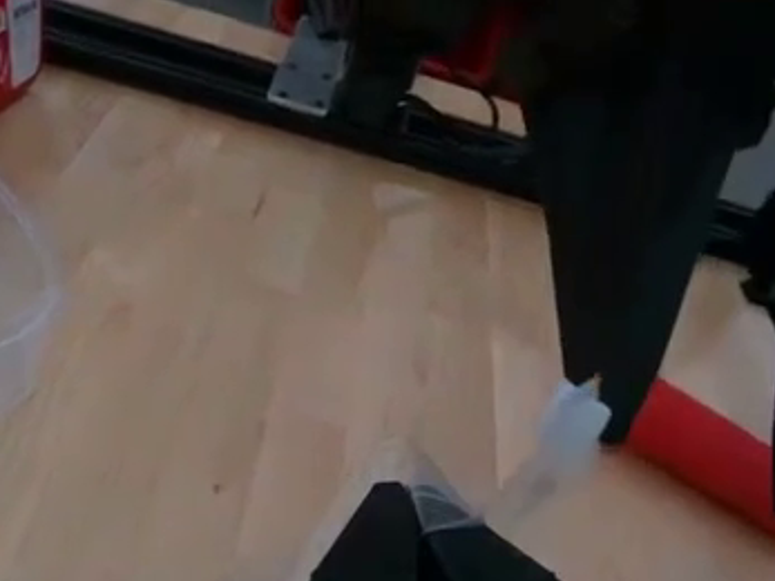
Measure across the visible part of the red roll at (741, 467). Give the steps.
Real span ≈ 4.3 cm
Edges: (720, 504), (759, 438)
Span in pixels = √((759 - 720)² + (504 - 438)²) = 77 px
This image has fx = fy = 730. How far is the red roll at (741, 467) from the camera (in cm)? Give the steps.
Distance from the camera = focal length × real span / span in pixels = 730 × 4.3 / 77 = 40.8 cm
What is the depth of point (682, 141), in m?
0.114
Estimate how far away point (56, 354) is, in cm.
37.9
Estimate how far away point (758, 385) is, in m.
0.517
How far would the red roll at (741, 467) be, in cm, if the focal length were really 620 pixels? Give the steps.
Distance from the camera = focal length × real span / span in pixels = 620 × 4.3 / 77 = 34.6 cm
